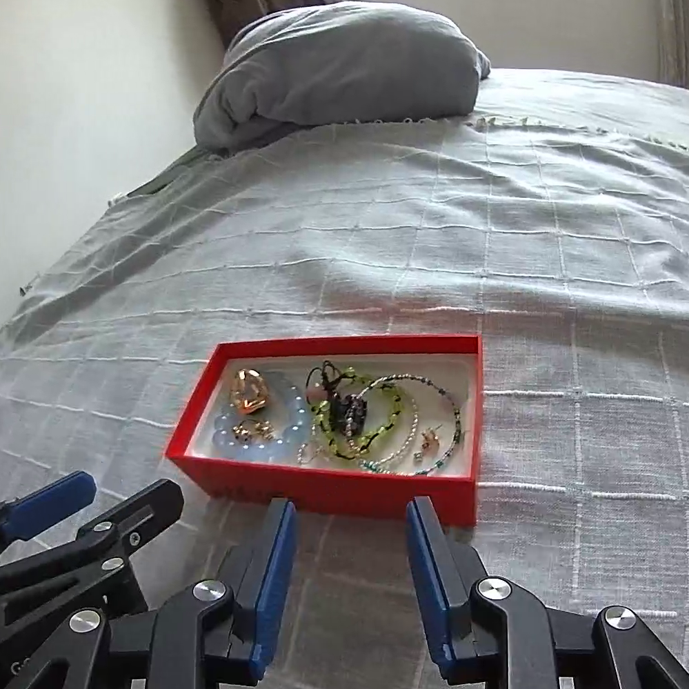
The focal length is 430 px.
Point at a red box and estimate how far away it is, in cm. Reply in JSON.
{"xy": [324, 490], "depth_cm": 22.2}
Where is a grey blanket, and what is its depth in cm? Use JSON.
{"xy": [685, 313], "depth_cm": 24.7}
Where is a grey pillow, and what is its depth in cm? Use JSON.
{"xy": [351, 61], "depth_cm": 59.3}
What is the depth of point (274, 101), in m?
0.637
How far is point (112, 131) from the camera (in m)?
1.228
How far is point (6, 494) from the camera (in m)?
0.333
